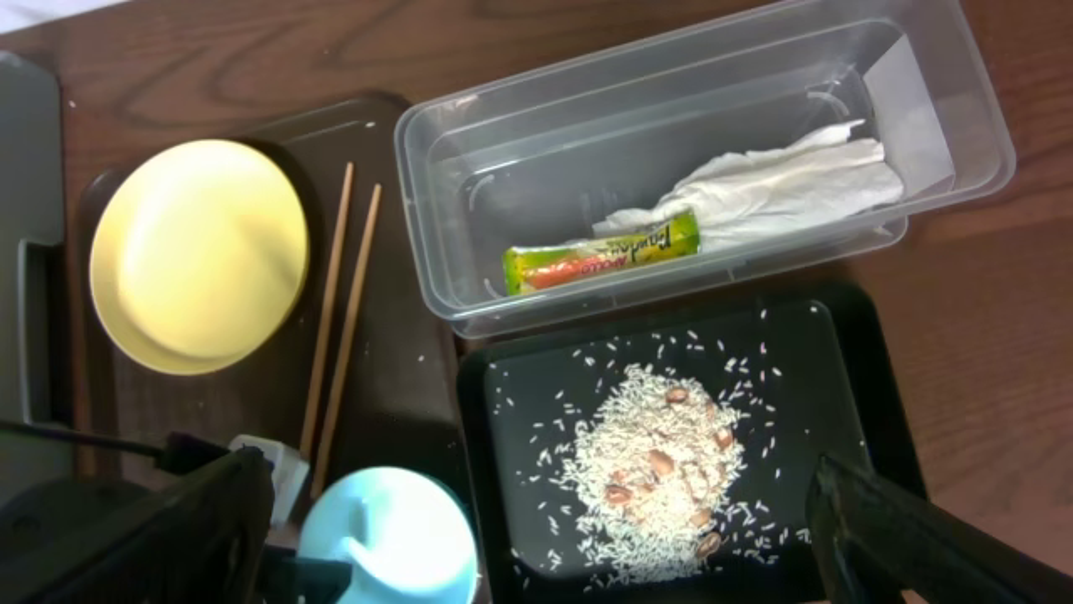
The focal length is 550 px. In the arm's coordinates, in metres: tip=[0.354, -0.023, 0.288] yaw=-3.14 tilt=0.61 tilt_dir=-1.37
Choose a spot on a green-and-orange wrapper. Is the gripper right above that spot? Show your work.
Green-and-orange wrapper: at (539, 267)
Where the gripper would land: (589, 418)
Gap right in the image ~ -0.032 m
Gap up in the image ~ 0.102 m
Image right, in the arm's axes = (cos(yaw), sin(yaw)) = (cos(-3.14), sin(-3.14)) = (-1.000, -0.002)
Image up, in the arm's axes = (-sin(yaw), cos(yaw)) = (0.002, -1.000)
Move = gap right * image right + gap up * image up = -0.032 * (-1.000, -0.002) + 0.102 * (0.002, -1.000) = (0.032, -0.102) m
Goal = tip + move = (0.354, -0.023) + (0.032, -0.102) = (0.386, -0.125) m
Distance to move = sqrt(0.032**2 + (-0.102)**2) = 0.107 m
Lined up (within 0.02 m)? 0.107 >= 0.02, so no
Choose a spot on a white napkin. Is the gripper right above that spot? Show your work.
White napkin: at (761, 193)
Where the gripper would land: (589, 418)
Gap right in the image ~ 0.118 m
Gap up in the image ~ 0.150 m
Image right, in the arm's axes = (cos(yaw), sin(yaw)) = (cos(-3.14), sin(-3.14)) = (-1.000, -0.002)
Image up, in the arm's axes = (-sin(yaw), cos(yaw)) = (0.002, -1.000)
Move = gap right * image right + gap up * image up = 0.118 * (-1.000, -0.002) + 0.150 * (0.002, -1.000) = (-0.118, -0.150) m
Goal = tip + move = (0.354, -0.023) + (-0.118, -0.150) = (0.236, -0.173) m
Distance to move = sqrt((-0.118)**2 + (-0.150)**2) = 0.191 m
Lined up (within 0.02 m)? 0.191 >= 0.02, so no
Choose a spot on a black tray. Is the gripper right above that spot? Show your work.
Black tray: at (832, 395)
Where the gripper would land: (589, 418)
Gap right in the image ~ 0.162 m
Gap up in the image ~ 0.017 m
Image right, in the arm's axes = (cos(yaw), sin(yaw)) = (cos(-3.14), sin(-3.14)) = (-1.000, -0.002)
Image up, in the arm's axes = (-sin(yaw), cos(yaw)) = (0.002, -1.000)
Move = gap right * image right + gap up * image up = 0.162 * (-1.000, -0.002) + 0.017 * (0.002, -1.000) = (-0.162, -0.017) m
Goal = tip + move = (0.354, -0.023) + (-0.162, -0.017) = (0.192, -0.040) m
Distance to move = sqrt((-0.162)**2 + (-0.017)**2) = 0.163 m
Lined up (within 0.02 m)? 0.163 >= 0.02, so no
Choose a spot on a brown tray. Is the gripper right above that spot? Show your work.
Brown tray: at (396, 430)
Where the gripper would land: (589, 418)
Gap right in the image ~ -0.140 m
Gap up in the image ~ -0.011 m
Image right, in the arm's axes = (cos(yaw), sin(yaw)) = (cos(-3.14), sin(-3.14)) = (-1.000, -0.002)
Image up, in the arm's axes = (-sin(yaw), cos(yaw)) = (0.002, -1.000)
Move = gap right * image right + gap up * image up = -0.140 * (-1.000, -0.002) + (-0.011) * (0.002, -1.000) = (0.140, 0.011) m
Goal = tip + move = (0.354, -0.023) + (0.140, 0.011) = (0.494, -0.012) m
Distance to move = sqrt(0.140**2 + 0.011**2) = 0.140 m
Lined up (within 0.02 m)? 0.140 >= 0.02, so no
